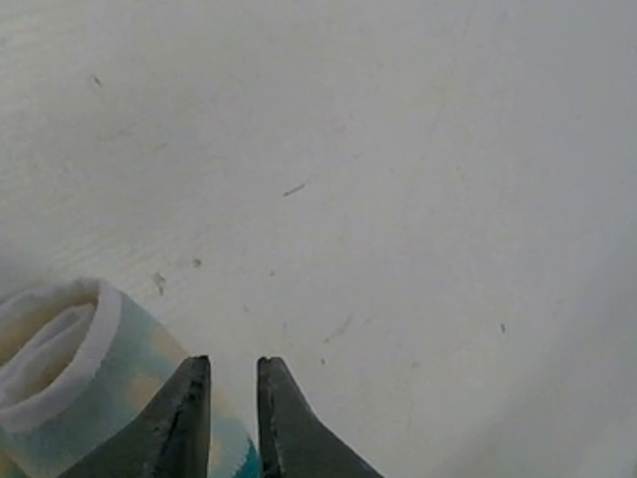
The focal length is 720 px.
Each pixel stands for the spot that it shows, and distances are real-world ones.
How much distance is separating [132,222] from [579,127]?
260 millimetres

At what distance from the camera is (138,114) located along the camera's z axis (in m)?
0.221

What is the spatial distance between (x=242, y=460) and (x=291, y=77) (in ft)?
0.442

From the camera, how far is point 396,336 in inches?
11.74

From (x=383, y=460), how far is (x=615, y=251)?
20.1 cm

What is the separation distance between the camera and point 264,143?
252mm

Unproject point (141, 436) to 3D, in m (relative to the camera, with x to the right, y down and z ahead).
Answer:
(-0.025, 0.028, 0.098)

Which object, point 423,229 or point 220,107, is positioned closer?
point 220,107

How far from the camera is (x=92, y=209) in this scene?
21.2 centimetres

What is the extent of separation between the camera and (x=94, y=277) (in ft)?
0.697

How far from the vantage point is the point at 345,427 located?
0.924 feet

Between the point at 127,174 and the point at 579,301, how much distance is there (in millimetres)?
267

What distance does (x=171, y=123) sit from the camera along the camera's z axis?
228 millimetres

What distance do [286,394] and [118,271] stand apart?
11.6 cm

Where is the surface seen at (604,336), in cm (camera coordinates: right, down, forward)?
(16.0, 5.4, 40.8)

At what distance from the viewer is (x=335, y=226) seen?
0.902 ft

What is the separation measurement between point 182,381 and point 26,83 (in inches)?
4.64

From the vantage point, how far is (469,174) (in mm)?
326

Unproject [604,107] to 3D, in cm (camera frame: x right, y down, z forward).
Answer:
(15.6, -7.2, 40.0)

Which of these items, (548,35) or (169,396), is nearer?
(169,396)

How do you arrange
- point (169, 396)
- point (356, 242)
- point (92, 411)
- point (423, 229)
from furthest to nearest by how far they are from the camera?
point (423, 229) > point (356, 242) > point (92, 411) > point (169, 396)

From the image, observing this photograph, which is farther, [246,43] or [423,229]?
[423,229]

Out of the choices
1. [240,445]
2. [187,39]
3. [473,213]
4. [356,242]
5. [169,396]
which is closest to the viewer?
[169,396]
